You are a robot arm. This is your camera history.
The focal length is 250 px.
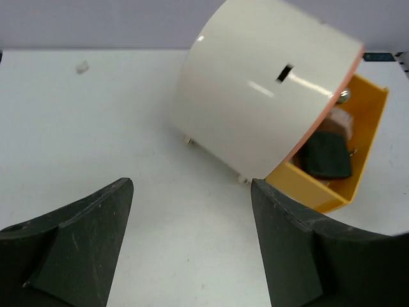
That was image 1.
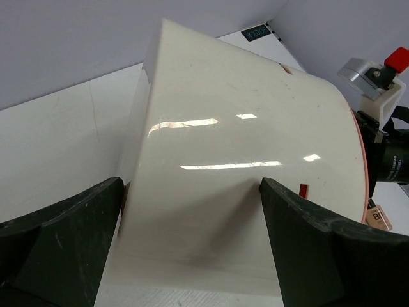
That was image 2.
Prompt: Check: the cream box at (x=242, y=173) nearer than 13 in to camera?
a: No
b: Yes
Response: b

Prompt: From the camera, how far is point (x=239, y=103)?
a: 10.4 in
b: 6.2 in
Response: b

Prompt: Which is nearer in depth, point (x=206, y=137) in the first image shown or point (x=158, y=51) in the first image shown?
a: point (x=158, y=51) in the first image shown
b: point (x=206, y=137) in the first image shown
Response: b

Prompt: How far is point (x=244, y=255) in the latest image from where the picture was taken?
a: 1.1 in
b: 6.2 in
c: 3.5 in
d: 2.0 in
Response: b

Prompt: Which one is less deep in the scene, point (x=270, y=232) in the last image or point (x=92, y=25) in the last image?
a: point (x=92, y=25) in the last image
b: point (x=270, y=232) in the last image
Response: b

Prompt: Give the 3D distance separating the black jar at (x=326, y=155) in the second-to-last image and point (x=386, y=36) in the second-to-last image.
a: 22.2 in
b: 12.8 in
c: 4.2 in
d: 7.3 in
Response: a

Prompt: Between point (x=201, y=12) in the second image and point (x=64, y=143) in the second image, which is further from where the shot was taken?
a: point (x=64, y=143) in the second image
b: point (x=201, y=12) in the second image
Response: b

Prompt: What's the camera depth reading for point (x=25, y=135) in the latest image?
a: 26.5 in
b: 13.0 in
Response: b

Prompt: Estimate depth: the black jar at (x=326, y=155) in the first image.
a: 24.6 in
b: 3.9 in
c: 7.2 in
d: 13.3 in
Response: d

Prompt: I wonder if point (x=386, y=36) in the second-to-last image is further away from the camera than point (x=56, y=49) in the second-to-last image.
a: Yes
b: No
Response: a

